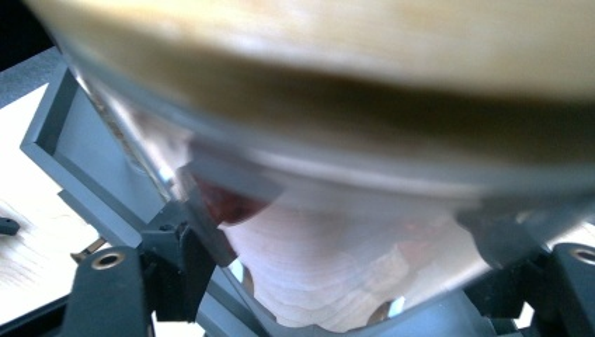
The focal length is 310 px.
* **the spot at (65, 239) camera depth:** 33.1 cm
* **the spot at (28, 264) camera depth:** 31.5 cm
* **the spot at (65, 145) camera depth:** 24.5 cm
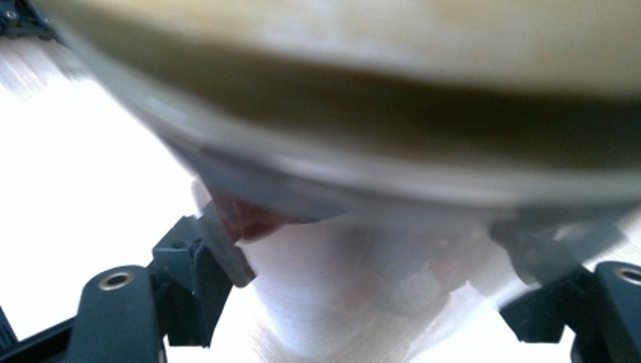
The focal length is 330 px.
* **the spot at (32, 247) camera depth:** 20.2 cm
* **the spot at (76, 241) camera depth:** 20.5 cm
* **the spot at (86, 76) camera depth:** 28.8 cm
